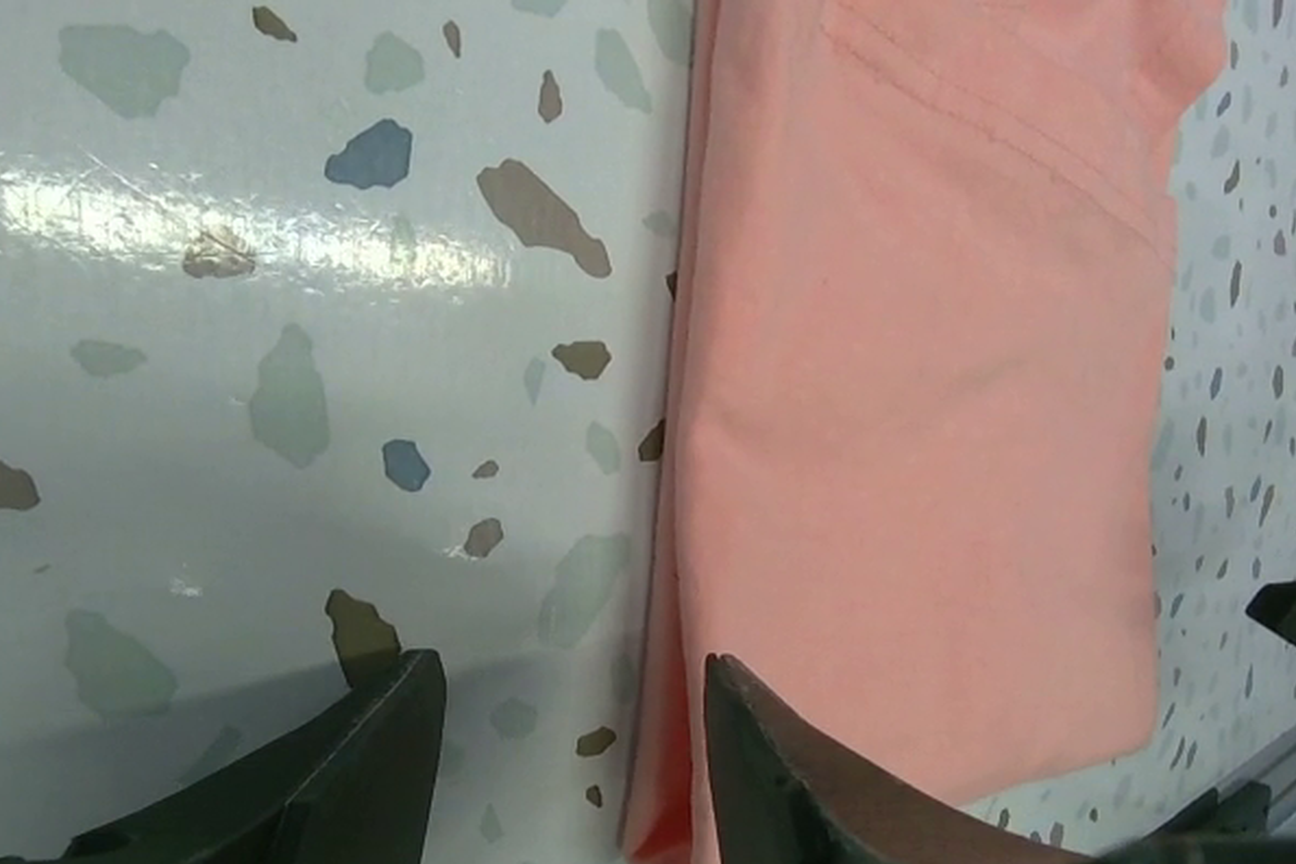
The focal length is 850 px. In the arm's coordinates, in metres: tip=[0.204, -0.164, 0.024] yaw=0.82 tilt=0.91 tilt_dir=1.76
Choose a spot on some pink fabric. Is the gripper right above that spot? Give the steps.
Pink fabric: pixel (931, 223)
Going straight down, the gripper lands at: (514, 644)
Error right in the picture ≈ 0.111 m
Error up in the picture ≈ 0.090 m
Picture right, in the arm's axes = (cos(yaw), sin(yaw)) = (cos(0.82), sin(0.82)) = (0.682, 0.731)
Picture up, in the arm's axes = (-sin(yaw), cos(yaw)) = (-0.731, 0.682)
Move = error right × picture right + error up × picture up = 0.111 × (0.682, 0.731) + 0.090 × (-0.731, 0.682) = (0.010, 0.143) m
New position = tip + move = (0.204, -0.164) + (0.010, 0.143) = (0.214, -0.021) m
Distance to move = √(0.010² + 0.143²) = 0.143 m
Lined up (within 0.02 m)? 0.143 ≥ 0.02, so no
